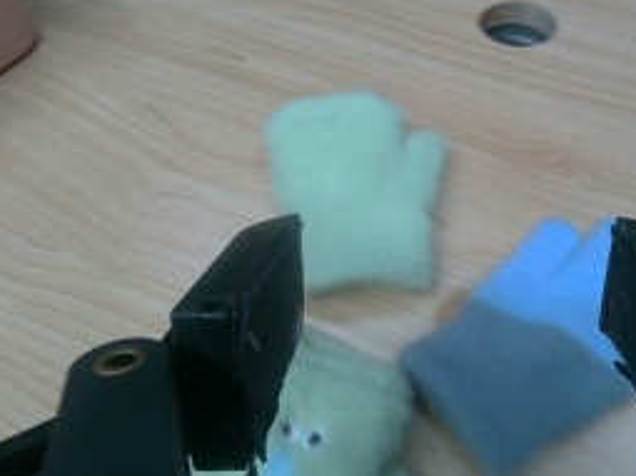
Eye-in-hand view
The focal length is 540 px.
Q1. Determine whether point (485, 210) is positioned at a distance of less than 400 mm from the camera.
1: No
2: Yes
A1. 2

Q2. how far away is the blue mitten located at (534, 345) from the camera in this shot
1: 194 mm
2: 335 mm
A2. 1

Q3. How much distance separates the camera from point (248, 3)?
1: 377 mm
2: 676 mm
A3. 1

